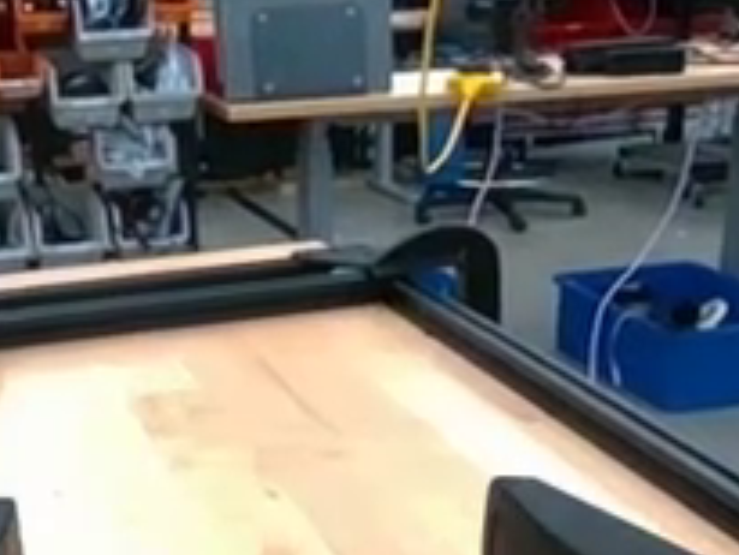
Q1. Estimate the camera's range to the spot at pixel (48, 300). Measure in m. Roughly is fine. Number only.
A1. 0.78

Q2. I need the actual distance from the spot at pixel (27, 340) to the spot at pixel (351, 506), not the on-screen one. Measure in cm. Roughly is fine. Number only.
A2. 30

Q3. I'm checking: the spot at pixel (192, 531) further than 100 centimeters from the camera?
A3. No

